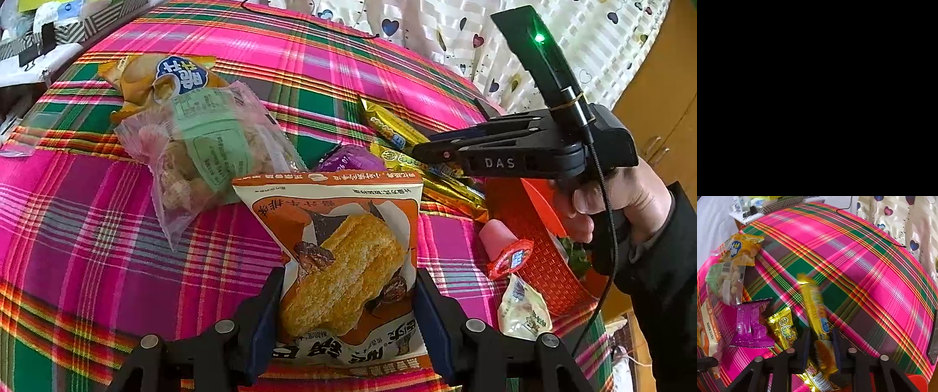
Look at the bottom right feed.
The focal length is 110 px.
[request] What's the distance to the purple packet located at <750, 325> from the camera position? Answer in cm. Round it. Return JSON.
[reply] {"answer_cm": 10}
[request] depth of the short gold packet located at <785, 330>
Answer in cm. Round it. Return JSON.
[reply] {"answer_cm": 11}
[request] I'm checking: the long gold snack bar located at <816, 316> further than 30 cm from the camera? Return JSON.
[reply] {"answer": false}
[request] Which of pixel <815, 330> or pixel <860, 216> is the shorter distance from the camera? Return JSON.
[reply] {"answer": "pixel <815, 330>"}
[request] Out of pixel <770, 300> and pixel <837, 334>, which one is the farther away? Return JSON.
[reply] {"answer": "pixel <770, 300>"}
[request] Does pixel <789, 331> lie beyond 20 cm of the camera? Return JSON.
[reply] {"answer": false}
